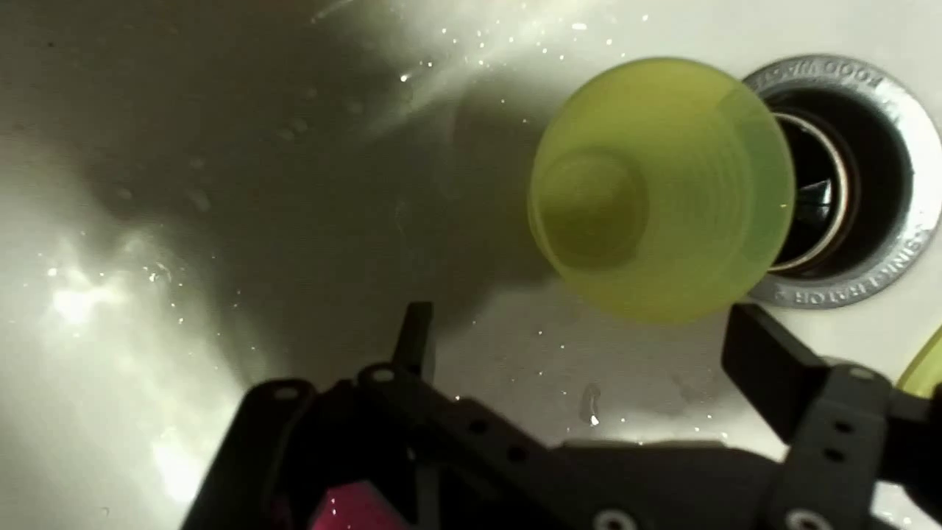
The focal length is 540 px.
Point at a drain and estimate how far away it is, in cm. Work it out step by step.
Position in the image: (858, 127)
Edge pixels: (841, 56), (848, 304)
Span in the image = sqrt((848 - 841)^2 + (304 - 56)^2) = 248 px
True span: about 10.8 cm
Depth = focal length * true span / span in the image = 540 * 10.8 / 248 = 23.5 cm
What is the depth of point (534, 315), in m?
0.24
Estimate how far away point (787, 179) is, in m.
0.15
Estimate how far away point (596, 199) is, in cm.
23.1
